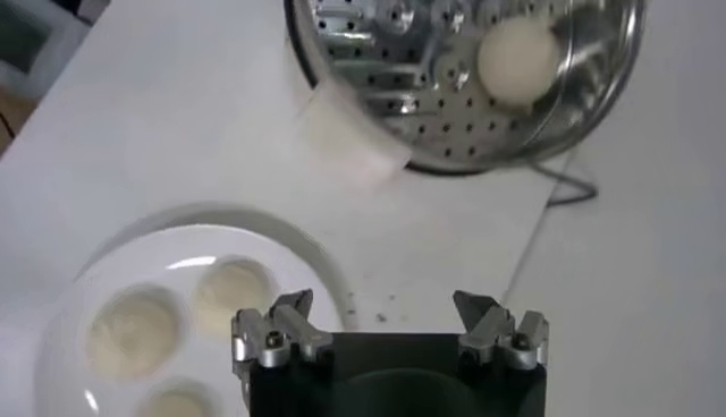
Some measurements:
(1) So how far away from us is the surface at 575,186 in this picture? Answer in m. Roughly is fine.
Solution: Around 0.56 m
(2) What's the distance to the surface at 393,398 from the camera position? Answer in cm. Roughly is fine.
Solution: Around 13 cm
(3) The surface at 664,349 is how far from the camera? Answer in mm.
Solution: Around 602 mm
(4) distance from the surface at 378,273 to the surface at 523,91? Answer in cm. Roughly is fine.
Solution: Around 27 cm
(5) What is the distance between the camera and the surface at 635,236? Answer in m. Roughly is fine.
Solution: Around 0.59 m
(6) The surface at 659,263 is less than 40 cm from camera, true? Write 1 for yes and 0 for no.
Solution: 0
